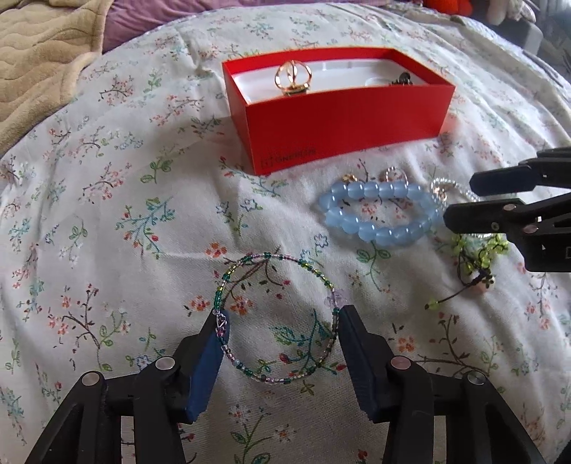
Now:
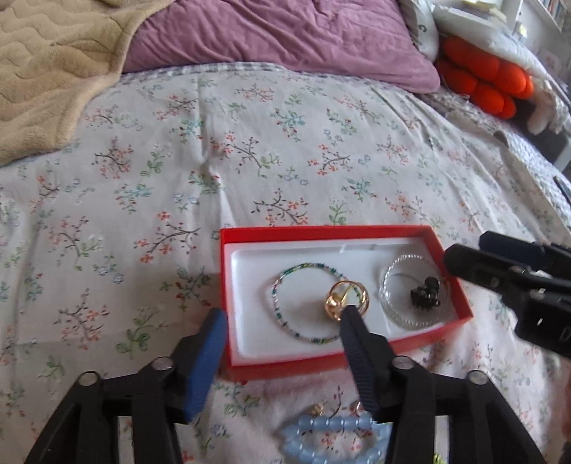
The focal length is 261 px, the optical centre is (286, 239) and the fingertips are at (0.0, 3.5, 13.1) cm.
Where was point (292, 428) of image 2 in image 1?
[327, 196]
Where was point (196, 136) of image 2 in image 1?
[186, 54]
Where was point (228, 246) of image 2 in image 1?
[230, 75]
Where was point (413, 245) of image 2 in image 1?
[384, 63]
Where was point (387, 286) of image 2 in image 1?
[368, 83]
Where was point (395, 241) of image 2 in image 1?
[367, 60]
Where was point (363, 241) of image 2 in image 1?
[340, 62]
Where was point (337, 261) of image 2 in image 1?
[323, 75]
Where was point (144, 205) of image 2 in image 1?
[153, 100]
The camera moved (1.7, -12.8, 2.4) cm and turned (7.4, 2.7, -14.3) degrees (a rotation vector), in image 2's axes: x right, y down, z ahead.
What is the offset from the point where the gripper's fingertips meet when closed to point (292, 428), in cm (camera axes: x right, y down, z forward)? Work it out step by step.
Match in image 1: (327, 196)
Lens distortion: too large to triangulate
Estimated depth ≈ 14.5 cm
Right of the camera ≈ 0.4 cm
Down from the camera ≈ 12.9 cm
From the fingertips = (right, down, depth) − fingertips = (0.4, 12.9, 14.5) − (0.0, 3.5, 13.1) = (0.4, 9.4, 1.4) cm
Between the fingers? no
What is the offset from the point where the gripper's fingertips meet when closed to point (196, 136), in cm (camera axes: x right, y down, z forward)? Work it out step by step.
Match in image 1: (186, 54)
Lens distortion: too large to triangulate
Estimated depth ≈ 28.0 cm
Right of the camera ≈ -10.6 cm
Down from the camera ≈ -12.2 cm
From the fingertips = (right, down, depth) − fingertips = (-10.6, -12.2, 28.0) − (0.0, 3.5, 13.1) = (-10.6, -15.7, 14.9) cm
Between the fingers? no
